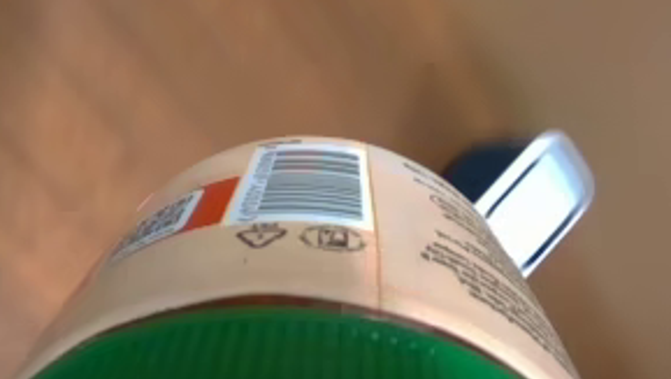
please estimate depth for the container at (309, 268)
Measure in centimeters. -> approx. 7.8 cm
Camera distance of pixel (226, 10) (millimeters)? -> approx. 494 mm
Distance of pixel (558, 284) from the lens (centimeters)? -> approx. 75.1 cm
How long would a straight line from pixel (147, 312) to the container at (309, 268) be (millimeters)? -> approx. 17 mm
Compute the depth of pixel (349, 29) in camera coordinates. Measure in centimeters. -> approx. 56.6 cm
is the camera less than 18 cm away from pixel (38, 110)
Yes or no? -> no
